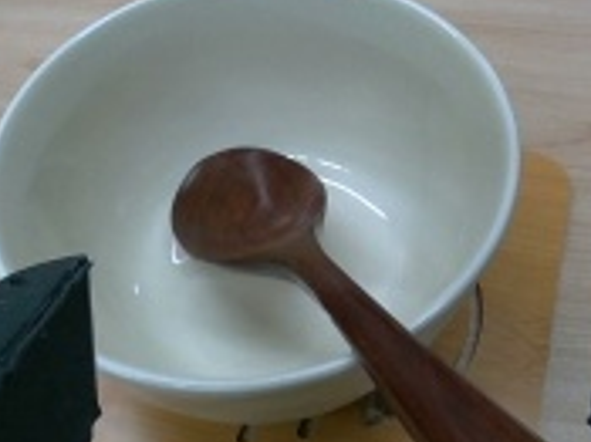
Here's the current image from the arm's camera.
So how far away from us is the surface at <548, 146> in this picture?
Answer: Around 24.6 centimeters.
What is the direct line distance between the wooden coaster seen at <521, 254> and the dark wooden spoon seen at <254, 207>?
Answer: Around 8.2 centimeters.
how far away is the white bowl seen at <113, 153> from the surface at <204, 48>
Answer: Around 3.9 centimeters.
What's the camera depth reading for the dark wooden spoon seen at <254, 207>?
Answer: Around 20.1 centimeters.
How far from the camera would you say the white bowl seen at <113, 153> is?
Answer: Around 20.4 centimeters.
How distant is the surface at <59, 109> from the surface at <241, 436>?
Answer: Around 9.8 centimeters.
